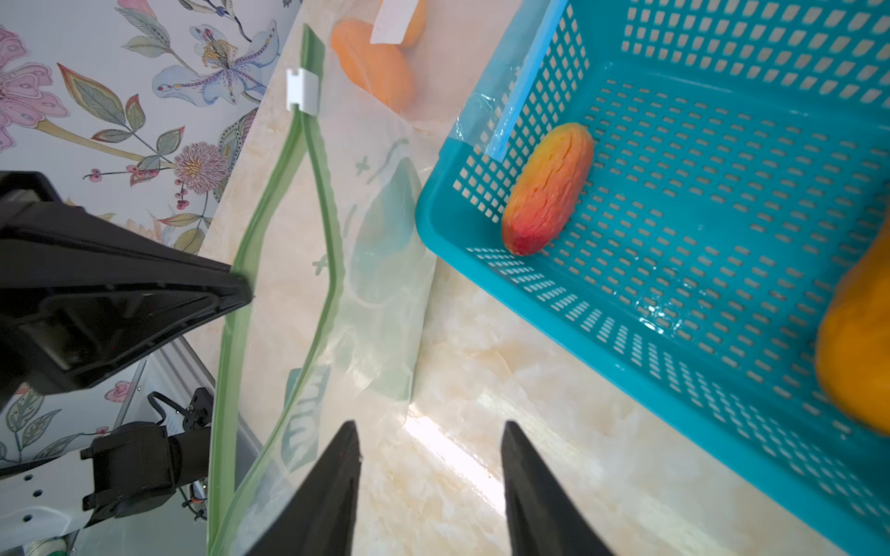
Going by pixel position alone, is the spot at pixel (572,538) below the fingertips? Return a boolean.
True
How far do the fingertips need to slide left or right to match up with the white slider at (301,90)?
Left: 5.8 cm
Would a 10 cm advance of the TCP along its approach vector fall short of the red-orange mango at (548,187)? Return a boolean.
True
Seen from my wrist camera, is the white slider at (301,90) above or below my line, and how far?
Up: 9.1 cm
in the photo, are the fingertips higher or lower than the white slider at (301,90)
Lower
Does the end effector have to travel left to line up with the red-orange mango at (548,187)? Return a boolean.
False
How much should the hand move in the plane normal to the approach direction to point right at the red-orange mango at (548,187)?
Right: 9.0 cm, then up: 2.9 cm
